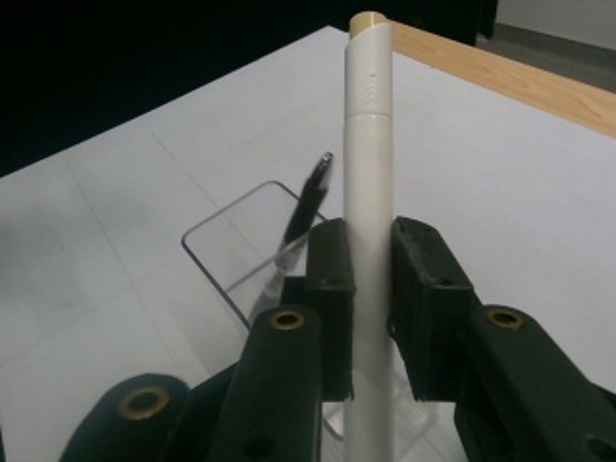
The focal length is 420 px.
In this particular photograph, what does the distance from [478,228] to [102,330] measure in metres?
0.290

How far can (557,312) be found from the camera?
25.5 centimetres

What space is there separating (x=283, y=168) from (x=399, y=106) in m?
0.143

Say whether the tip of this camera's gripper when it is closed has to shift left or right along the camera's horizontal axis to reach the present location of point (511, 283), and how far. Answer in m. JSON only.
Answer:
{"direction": "right", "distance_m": 0.122}

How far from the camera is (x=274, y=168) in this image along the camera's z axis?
40.5cm

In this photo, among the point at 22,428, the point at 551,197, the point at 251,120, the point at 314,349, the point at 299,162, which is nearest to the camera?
the point at 314,349

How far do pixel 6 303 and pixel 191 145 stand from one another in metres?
0.219

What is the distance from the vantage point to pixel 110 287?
34.1 centimetres

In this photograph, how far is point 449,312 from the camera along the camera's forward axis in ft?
0.239

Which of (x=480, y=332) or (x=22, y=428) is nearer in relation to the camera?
(x=480, y=332)

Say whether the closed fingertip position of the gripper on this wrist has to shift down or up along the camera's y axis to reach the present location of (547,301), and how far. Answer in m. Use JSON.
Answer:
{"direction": "down", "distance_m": 0.039}

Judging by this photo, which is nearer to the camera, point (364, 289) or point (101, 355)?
point (364, 289)

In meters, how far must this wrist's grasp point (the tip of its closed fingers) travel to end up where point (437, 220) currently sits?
0.230

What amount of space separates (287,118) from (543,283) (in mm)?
304

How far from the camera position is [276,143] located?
43.2cm

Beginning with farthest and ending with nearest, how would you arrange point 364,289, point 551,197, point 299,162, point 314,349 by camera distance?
point 299,162 → point 551,197 → point 364,289 → point 314,349

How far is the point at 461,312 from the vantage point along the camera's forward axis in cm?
7.3

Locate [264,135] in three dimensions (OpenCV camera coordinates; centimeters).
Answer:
(-4.5, -10.0, 44.4)

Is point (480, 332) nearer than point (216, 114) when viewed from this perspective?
Yes

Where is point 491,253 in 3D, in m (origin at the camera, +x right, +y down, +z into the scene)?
(0.133, 0.016, 0.294)

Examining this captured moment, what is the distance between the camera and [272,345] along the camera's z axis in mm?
65

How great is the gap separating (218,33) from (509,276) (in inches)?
33.56

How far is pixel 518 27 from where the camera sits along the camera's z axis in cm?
162.9

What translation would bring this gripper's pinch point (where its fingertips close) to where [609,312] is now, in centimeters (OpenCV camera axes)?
(17.2, 4.5, 13.7)

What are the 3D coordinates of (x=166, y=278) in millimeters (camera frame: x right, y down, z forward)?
(-111, 37, 337)

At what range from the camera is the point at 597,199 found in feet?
1.009

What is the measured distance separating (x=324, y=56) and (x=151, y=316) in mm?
388
